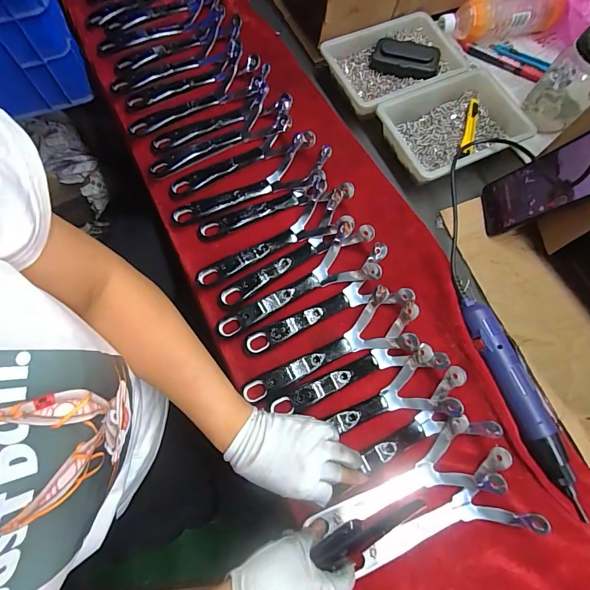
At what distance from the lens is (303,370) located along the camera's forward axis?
1.496 feet

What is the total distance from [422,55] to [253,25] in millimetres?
300

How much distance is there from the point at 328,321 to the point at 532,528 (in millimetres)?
312

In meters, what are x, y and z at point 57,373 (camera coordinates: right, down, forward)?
(-0.149, 0.049, 0.230)

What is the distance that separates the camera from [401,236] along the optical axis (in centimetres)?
52.7

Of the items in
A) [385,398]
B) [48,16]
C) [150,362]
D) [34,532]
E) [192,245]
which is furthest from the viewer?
[48,16]

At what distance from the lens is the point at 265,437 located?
0.375m

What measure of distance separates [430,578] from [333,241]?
1.333 feet

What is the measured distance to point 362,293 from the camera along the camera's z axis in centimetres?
49.3

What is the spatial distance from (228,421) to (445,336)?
0.296 m

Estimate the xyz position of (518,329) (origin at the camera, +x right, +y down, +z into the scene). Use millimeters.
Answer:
(301, 47, 492)

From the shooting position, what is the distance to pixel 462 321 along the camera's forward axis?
467 mm

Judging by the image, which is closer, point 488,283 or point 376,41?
point 488,283

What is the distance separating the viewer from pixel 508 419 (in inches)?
17.52

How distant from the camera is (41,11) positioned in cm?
56.8

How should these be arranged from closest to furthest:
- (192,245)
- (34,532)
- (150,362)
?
(34,532) → (150,362) → (192,245)

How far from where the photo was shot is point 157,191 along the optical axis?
0.542 m

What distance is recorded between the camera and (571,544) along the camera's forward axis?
41.2 cm

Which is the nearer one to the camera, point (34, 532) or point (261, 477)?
point (34, 532)

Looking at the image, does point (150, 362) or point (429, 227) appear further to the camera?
point (429, 227)

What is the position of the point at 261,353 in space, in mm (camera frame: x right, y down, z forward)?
(-42, 75, 466)

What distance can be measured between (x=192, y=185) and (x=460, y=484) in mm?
519

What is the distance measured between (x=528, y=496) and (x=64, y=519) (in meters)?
0.467
